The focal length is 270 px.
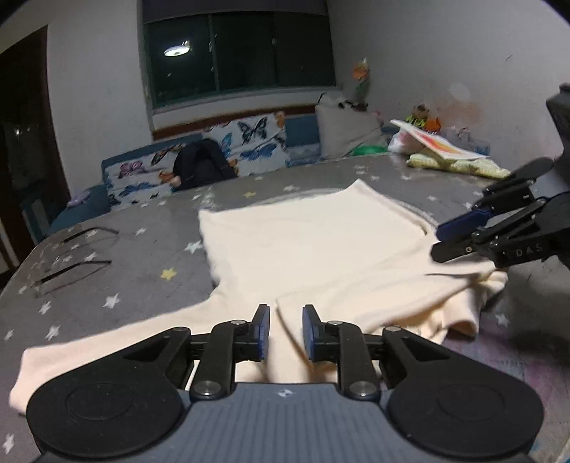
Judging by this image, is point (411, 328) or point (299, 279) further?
point (299, 279)

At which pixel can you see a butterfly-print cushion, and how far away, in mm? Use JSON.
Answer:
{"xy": [231, 140], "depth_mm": 1676}

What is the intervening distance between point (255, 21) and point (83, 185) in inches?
89.70

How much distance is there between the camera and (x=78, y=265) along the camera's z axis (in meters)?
0.32

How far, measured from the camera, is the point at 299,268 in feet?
0.87

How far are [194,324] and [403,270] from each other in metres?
0.19

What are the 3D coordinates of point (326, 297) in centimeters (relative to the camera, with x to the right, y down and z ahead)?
(3.1, 3.9, 19.6)

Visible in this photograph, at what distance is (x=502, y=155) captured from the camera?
1.23 m

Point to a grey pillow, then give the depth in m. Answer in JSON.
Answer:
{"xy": [345, 131], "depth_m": 1.885}

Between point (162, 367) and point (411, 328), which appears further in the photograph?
point (411, 328)

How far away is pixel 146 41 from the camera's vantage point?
66.17 inches

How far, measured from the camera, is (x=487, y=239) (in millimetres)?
163

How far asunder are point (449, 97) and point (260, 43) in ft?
6.25

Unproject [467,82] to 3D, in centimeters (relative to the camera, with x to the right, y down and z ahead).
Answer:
(126.2, -113.4, 125.0)

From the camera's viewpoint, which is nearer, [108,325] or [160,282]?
[108,325]

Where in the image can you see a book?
[442,142]

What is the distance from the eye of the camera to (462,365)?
0.06 m

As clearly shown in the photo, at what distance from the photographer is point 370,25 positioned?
1769 millimetres

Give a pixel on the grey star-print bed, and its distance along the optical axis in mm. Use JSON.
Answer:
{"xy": [142, 263], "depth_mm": 308}

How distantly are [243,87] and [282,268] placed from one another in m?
2.67

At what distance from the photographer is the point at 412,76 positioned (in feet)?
5.46
